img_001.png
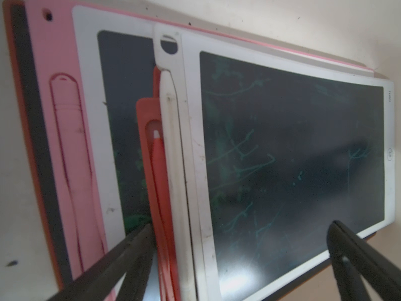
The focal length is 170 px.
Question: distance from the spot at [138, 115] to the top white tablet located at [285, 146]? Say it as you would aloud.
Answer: One hundred four millimetres

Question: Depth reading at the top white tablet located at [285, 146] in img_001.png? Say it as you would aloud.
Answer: One hundred twenty-four millimetres

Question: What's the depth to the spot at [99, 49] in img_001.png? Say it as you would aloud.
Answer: Ninety millimetres

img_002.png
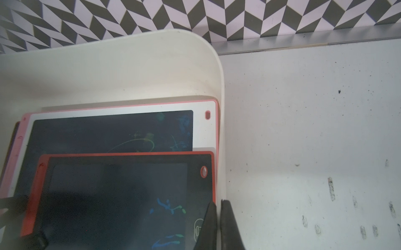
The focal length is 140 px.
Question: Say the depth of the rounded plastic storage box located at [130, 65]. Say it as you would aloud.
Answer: One hundred thirty millimetres

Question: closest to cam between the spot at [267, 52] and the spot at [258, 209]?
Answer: The spot at [258, 209]

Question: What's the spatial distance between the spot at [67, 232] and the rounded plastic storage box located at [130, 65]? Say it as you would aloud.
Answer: One hundred sixty-six millimetres

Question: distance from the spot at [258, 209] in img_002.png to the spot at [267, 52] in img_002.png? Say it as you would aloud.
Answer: Two hundred four millimetres

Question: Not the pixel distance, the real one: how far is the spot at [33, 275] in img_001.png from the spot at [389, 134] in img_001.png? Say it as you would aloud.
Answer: Three hundred twenty-four millimetres

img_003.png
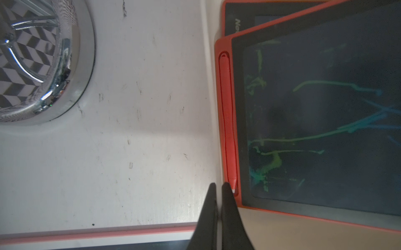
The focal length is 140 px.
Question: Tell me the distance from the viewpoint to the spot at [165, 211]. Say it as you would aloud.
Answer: One hundred forty-nine millimetres

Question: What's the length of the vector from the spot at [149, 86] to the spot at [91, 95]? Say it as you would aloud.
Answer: Sixty-one millimetres

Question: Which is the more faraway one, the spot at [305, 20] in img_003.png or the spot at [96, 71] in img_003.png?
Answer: The spot at [96, 71] in img_003.png

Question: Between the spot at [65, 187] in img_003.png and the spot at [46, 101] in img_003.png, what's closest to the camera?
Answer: The spot at [46, 101] in img_003.png

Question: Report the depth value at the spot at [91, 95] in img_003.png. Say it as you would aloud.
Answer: One hundred forty-five millimetres

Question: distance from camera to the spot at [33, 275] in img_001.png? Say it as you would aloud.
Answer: Ninety-two millimetres

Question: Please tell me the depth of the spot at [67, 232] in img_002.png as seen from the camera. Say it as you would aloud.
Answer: One hundred forty millimetres

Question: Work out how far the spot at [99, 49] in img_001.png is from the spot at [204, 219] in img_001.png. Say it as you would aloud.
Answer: One hundred one millimetres

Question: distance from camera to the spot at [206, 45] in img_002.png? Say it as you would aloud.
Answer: Ninety-nine millimetres

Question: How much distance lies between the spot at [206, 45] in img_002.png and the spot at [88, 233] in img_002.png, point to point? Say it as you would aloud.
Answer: One hundred ninety millimetres

